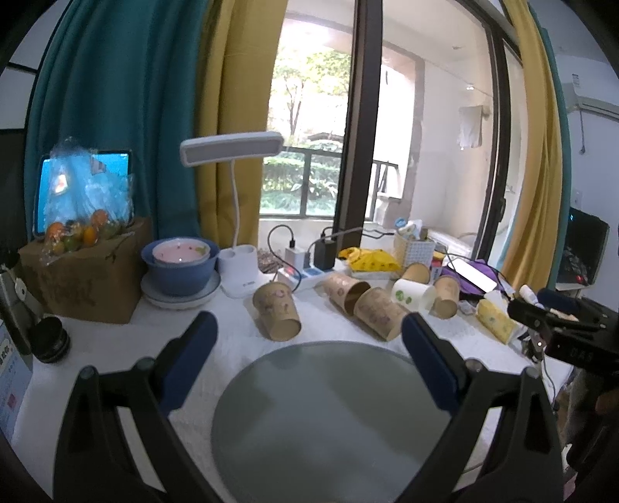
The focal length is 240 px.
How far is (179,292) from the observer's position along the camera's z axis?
398 mm

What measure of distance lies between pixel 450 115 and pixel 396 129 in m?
0.599

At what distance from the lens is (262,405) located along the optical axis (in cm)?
24.0

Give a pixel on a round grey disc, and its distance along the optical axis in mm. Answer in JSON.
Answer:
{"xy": [333, 422], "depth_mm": 226}

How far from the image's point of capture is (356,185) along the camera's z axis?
2.144ft

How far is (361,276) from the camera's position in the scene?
22.77 inches

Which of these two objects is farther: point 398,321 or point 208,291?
point 208,291

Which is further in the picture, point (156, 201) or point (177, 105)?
point (156, 201)

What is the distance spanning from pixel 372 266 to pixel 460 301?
0.826 feet

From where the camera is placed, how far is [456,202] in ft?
6.889

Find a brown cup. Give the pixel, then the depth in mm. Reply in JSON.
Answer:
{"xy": [277, 312], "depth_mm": 355}

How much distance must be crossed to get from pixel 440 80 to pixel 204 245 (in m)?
2.448

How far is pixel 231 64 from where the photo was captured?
32.9 cm

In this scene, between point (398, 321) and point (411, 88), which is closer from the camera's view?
point (398, 321)

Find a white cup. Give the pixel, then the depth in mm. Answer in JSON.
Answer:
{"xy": [413, 294], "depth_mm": 441}

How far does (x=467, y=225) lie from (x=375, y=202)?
102.6 cm

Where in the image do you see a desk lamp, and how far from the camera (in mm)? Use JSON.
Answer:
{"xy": [232, 155], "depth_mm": 318}

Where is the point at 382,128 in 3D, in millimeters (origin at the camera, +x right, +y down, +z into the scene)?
(764, -1255, 2116)

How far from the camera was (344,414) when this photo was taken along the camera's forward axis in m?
0.237

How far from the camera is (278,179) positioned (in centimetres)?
201.2

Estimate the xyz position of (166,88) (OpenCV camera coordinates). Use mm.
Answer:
(-284, -327, 331)
